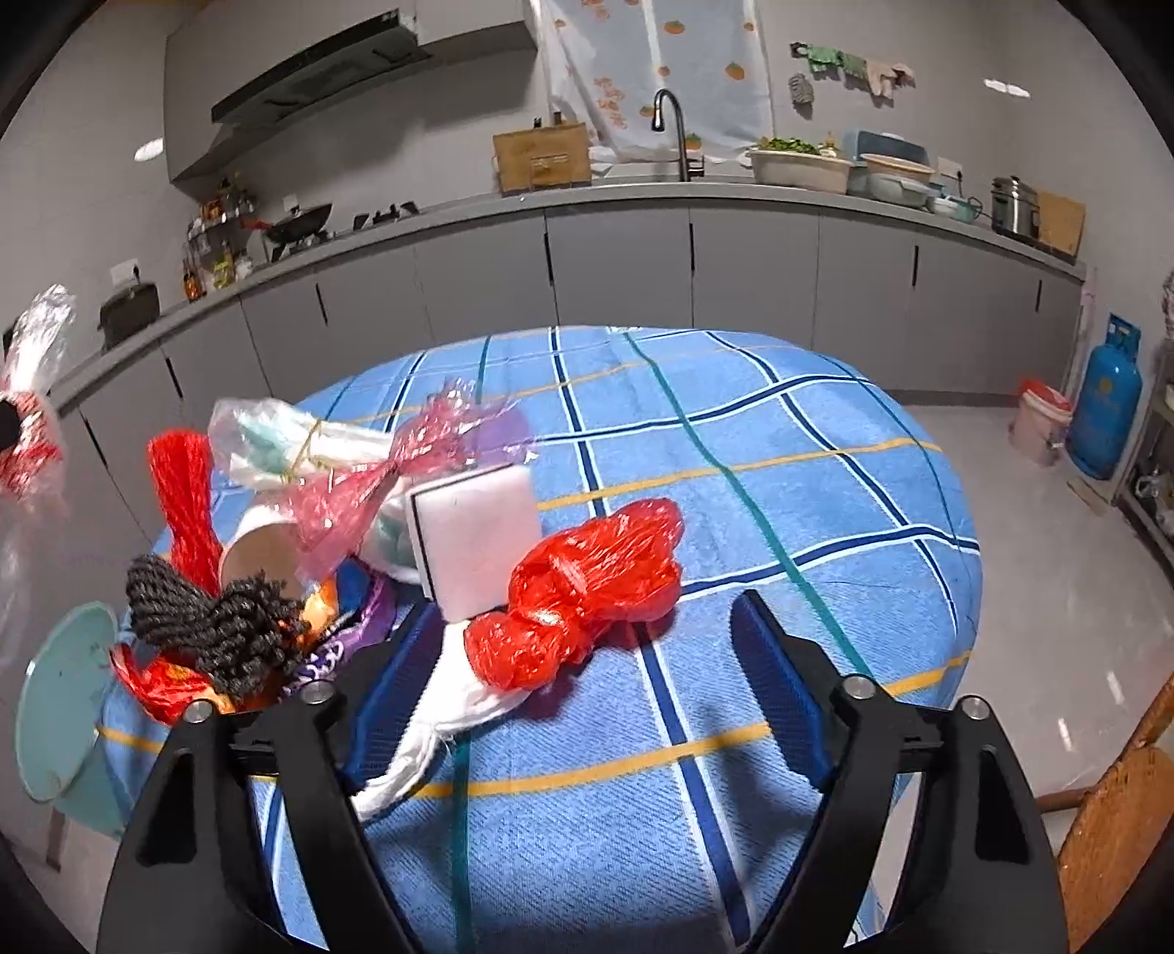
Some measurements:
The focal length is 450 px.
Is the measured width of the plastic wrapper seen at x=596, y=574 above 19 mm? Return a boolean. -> true
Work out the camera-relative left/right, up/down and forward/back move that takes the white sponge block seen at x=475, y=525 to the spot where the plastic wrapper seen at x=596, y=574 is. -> right by 50 mm, down by 17 mm, back by 16 mm
